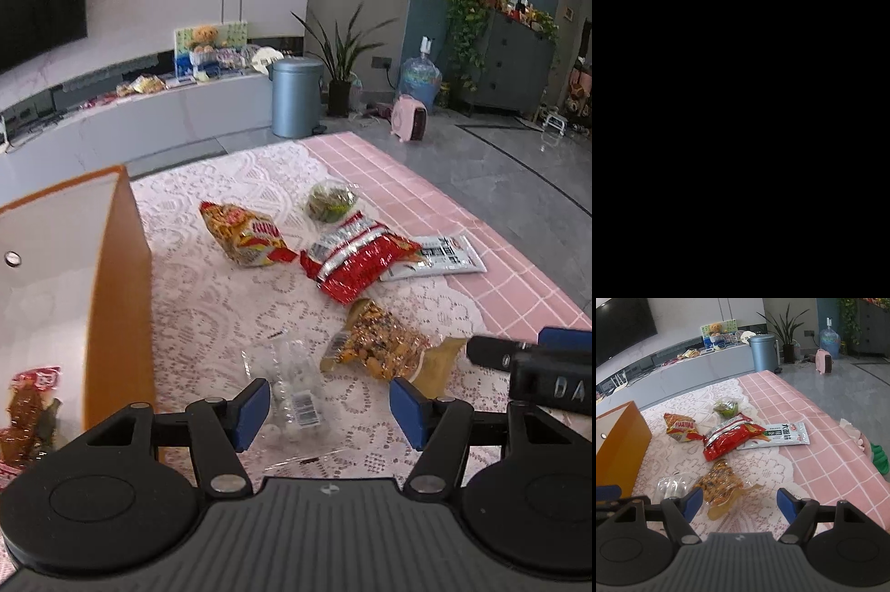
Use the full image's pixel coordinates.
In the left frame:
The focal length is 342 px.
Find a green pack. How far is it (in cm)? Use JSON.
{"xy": [331, 203], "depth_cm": 36.5}
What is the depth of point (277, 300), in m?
0.316
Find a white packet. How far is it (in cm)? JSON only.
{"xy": [442, 260], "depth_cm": 36.0}
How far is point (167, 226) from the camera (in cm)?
37.6
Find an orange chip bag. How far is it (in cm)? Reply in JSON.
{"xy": [244, 233], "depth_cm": 29.2}
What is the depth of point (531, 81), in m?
2.277
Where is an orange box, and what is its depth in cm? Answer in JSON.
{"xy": [121, 292], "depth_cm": 20.9}
